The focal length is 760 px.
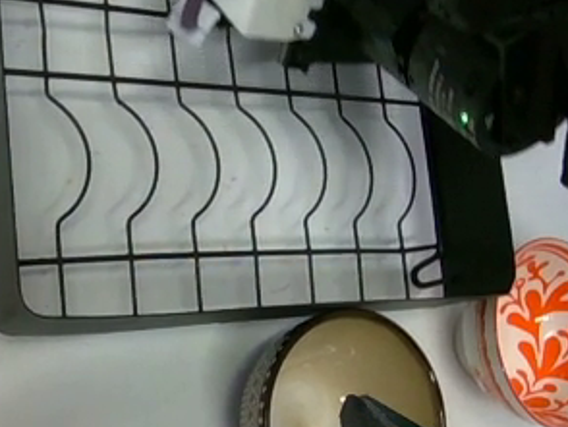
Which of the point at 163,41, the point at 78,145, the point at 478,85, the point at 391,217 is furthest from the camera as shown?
the point at 391,217

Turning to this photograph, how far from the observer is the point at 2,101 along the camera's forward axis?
28.8 centimetres

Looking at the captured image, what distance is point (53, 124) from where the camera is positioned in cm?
36.0

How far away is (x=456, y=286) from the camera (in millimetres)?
469

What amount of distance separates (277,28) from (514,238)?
26.8cm

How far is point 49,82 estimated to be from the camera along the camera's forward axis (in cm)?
36.4

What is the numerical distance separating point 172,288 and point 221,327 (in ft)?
0.136

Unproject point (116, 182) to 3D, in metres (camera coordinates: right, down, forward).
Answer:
(-0.083, -0.016, 0.372)

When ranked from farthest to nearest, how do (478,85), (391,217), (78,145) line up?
1. (391,217)
2. (78,145)
3. (478,85)

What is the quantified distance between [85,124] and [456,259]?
0.233m

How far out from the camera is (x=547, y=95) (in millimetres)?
321

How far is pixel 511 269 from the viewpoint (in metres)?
0.443

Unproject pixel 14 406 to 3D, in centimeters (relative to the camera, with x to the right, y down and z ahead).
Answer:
(-12.3, 8.8, 32.7)

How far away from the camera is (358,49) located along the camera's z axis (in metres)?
0.409

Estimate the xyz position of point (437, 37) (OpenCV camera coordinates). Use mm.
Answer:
(61, -71, 337)

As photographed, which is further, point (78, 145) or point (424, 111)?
point (424, 111)

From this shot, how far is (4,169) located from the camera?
0.290 m

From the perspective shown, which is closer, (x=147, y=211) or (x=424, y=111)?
(x=147, y=211)

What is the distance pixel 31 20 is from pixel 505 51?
212 millimetres

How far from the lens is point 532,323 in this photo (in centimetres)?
52.1

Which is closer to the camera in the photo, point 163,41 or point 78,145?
point 78,145

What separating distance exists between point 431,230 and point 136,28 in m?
0.214
